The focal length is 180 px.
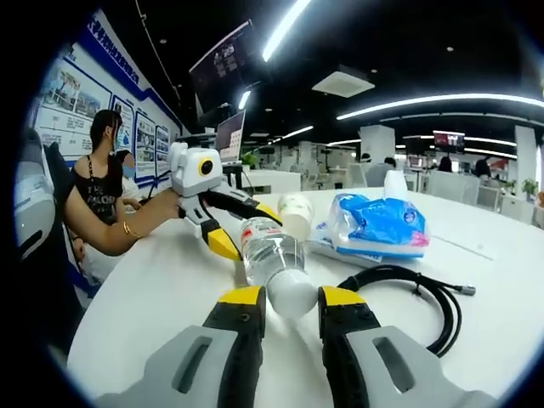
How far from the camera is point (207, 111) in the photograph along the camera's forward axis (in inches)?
37.01

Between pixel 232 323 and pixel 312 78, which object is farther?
pixel 312 78

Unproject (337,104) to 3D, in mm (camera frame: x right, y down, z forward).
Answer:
(1316, -2807, 4229)

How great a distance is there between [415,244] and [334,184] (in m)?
4.71

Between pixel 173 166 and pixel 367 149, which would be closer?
pixel 173 166

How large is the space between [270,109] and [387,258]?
209.84 inches

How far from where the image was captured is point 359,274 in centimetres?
17.3

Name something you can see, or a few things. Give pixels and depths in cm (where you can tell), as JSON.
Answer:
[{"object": "seated person", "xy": [103, 183]}, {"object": "table", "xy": [153, 289], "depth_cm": 15.7}, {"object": "cable", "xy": [416, 289]}, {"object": "bottle", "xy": [270, 253], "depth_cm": 14.8}]

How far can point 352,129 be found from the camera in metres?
4.81

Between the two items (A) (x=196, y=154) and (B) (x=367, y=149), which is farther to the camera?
(B) (x=367, y=149)

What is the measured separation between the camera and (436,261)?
204 mm

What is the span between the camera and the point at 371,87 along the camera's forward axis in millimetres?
2745

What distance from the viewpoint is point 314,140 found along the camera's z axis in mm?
5073

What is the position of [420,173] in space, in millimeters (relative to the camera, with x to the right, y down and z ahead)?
(2780, -709, 3067)

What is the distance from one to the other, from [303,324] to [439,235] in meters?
0.36

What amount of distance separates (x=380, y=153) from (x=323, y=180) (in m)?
1.87

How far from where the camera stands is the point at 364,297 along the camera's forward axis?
16.4 cm

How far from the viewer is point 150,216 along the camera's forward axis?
270mm
